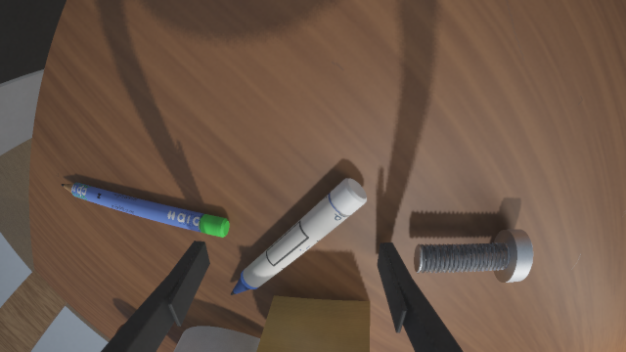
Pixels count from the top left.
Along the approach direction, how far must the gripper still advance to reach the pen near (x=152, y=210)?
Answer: 8mm
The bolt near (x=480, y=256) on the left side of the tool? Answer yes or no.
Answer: no
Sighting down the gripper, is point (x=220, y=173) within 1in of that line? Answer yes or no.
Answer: no
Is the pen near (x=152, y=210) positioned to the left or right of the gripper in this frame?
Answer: left
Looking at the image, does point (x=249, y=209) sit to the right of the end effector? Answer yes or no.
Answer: no
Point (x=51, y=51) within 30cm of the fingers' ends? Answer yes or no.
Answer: yes
